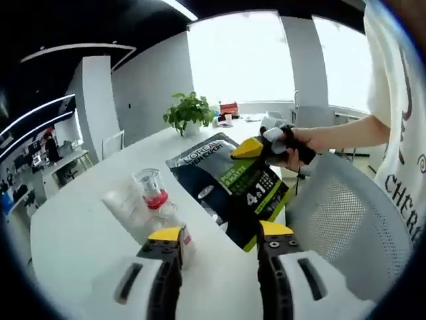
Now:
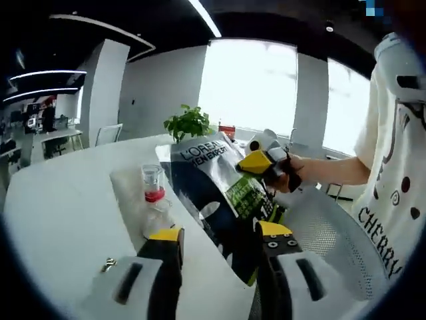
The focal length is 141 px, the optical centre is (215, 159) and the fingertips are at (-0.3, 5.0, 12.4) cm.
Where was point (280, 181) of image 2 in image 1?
[290, 157]
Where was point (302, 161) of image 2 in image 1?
[310, 133]
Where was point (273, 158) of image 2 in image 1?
[267, 139]
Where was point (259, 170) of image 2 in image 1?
[255, 154]
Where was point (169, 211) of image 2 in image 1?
[175, 216]
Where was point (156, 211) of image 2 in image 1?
[160, 218]
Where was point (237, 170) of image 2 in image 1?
[232, 159]
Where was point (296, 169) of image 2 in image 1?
[305, 142]
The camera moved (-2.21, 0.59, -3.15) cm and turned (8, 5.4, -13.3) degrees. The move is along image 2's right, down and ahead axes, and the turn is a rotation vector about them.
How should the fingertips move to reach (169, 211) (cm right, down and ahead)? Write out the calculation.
Match in image 1: (175, 216)
Lens distortion: small
Without the rotation = (175, 216) rotated by (-8, -5.4, 13.3) degrees = (141, 229)
Disparity in x = 141 - 169 = -28 px
Pixels from centre = 141 - 215 = -74 px
Depth = (focal length * move right - pixels from centre * move ahead) / disparity = (141 * (-2.21) - (-74) * (-3.15)) / (-28) = (-311.61 - 233.1) / (-28) = -544.71 / (-28) = 19.5 cm
Right of the camera ~ -7.1 cm
Down from the camera ~ 7.9 cm
From the fingertips = (right, down, depth) - fingertips = (-7.1, 7.9, 19.5) - (-0.3, 5.0, 12.4) = (-6.8, 2.9, 7.1) cm
If I closed now, would that point be between the fingertips? no
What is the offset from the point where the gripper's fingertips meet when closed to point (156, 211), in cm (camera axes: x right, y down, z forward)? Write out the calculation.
Match in image 1: (160, 218)
Lens distortion: noticeable, but triangulation still works here
Without the rotation = (160, 218) rotated by (-8, -5.4, 13.3) degrees = (123, 228)
Disparity in x = 123 - 156 = -33 px
Pixels from centre = 123 - 215 = -92 px
Depth = (focal length * move right - pixels from centre * move ahead) / disparity = (141 * (-2.21) - (-92) * (-3.15)) / (-33) = (-311.61 - 289.8) / (-33) = -601.41 / (-33) = 18.2 cm
Right of the camera ~ -8.7 cm
Down from the camera ~ 7.5 cm
From the fingertips = (right, down, depth) - fingertips = (-8.7, 7.5, 18.2) - (-0.3, 5.0, 12.4) = (-8.4, 2.5, 5.8) cm
If I closed now, would that point be between the fingertips? no
